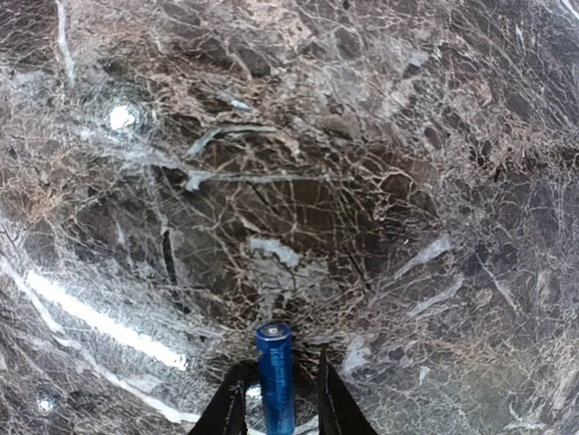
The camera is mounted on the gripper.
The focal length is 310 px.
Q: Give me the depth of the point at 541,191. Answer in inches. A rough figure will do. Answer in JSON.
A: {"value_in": 4}
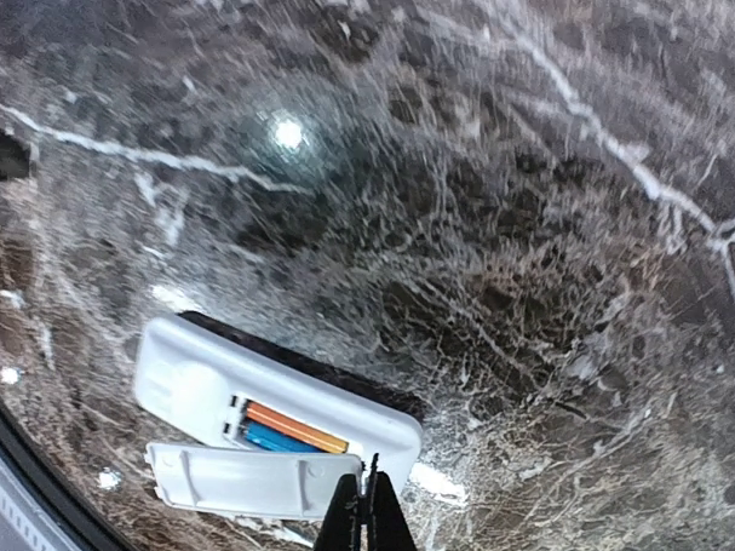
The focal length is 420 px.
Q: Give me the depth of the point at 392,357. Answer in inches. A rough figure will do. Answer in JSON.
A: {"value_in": 7}
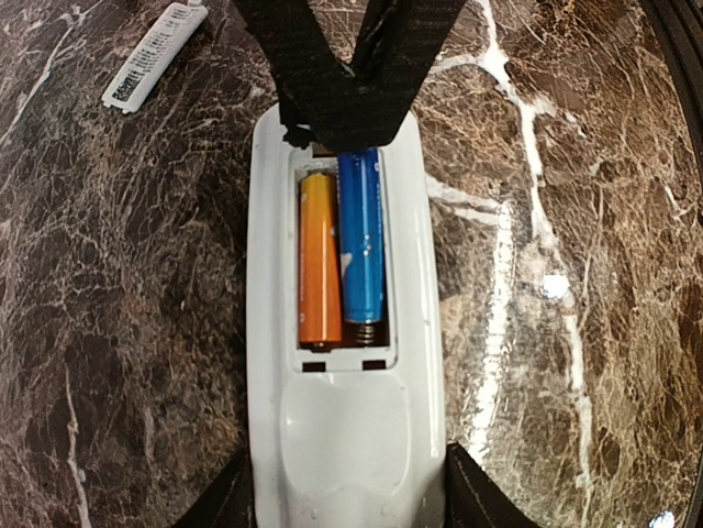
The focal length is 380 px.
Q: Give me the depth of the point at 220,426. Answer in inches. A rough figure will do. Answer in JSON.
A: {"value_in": 4}
